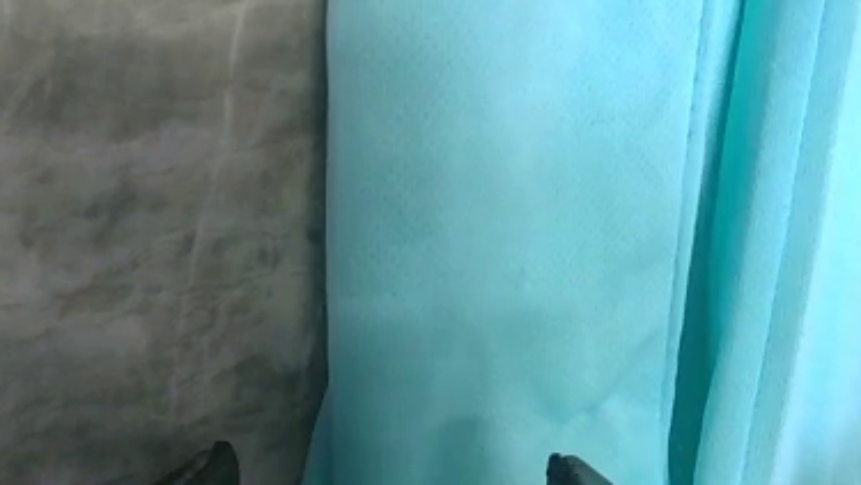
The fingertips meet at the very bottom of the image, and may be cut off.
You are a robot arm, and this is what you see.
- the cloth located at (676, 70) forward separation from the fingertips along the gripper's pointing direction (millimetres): 72
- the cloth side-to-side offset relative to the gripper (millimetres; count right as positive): 54
